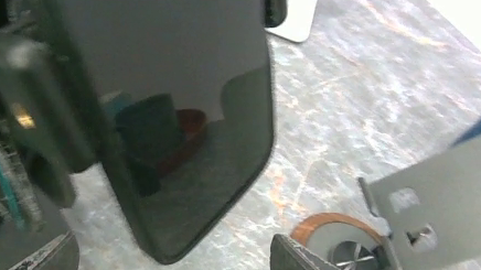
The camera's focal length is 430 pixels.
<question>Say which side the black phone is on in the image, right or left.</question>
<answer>left</answer>
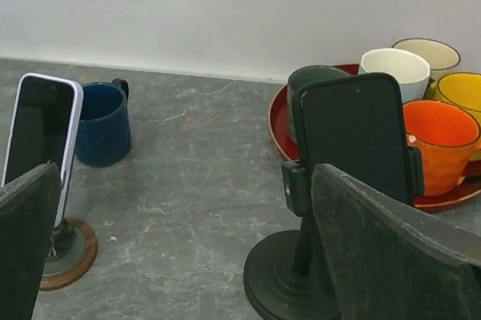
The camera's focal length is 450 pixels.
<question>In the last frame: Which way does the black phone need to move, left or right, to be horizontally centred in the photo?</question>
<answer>left</answer>
